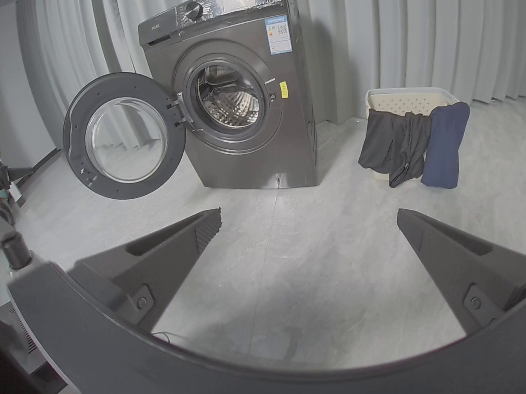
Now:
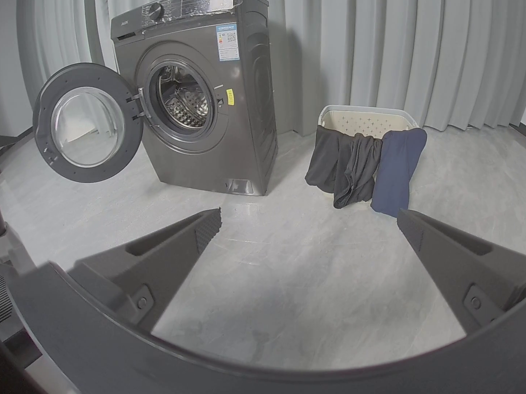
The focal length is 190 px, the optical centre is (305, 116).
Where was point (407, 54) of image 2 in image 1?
[430, 35]
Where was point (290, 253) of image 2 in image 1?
[356, 236]
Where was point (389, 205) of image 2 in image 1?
[441, 177]
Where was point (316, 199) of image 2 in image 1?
[368, 182]
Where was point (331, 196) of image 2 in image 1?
[385, 177]
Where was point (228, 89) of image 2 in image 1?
[281, 82]
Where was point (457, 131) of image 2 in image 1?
[482, 105]
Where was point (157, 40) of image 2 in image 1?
[196, 41]
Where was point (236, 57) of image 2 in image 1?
[288, 48]
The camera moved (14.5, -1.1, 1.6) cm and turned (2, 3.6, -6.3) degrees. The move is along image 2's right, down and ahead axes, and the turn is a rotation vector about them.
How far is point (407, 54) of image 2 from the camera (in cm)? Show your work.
Match in image 1: (430, 35)
Lens distortion: too large to triangulate
Estimated depth ≈ 104.4 cm
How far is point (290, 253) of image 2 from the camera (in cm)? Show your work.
Match in image 1: (356, 236)
Lens distortion: too large to triangulate
Estimated depth ≈ 56.5 cm
